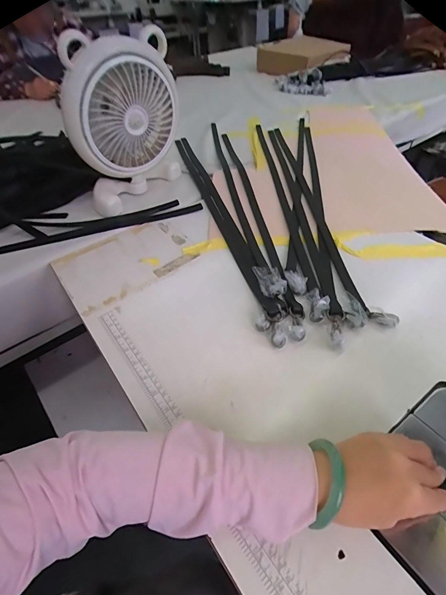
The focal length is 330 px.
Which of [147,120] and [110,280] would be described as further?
[147,120]

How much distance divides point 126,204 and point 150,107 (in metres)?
0.184

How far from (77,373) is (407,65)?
72.10 inches

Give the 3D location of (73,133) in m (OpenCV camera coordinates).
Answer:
(-0.249, -0.271, 0.542)

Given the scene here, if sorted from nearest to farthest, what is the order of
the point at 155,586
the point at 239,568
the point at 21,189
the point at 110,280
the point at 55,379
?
1. the point at 239,568
2. the point at 155,586
3. the point at 110,280
4. the point at 21,189
5. the point at 55,379

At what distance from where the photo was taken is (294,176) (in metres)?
0.706

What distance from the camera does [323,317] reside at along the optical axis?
42.6cm

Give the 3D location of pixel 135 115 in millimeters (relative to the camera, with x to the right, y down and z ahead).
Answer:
(-159, -331, 594)

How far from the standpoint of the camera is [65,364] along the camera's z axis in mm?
744

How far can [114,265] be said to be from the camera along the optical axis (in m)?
0.538

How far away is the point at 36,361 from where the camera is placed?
2.388ft

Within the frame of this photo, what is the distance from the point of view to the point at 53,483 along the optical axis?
24.4cm

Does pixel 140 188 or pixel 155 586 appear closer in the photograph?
pixel 155 586

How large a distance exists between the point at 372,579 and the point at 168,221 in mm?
557

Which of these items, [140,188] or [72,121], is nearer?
[72,121]

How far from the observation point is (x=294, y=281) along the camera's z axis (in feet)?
1.550

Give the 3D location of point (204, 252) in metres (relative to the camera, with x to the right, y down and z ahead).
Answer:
(-0.031, -0.075, 0.544)

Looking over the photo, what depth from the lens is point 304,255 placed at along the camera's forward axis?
0.521 m

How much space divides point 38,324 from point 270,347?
444 millimetres

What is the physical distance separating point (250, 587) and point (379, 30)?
6.574 feet

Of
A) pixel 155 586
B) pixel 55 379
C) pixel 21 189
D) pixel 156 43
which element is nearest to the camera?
pixel 155 586

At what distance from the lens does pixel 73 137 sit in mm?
554

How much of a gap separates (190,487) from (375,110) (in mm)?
1137
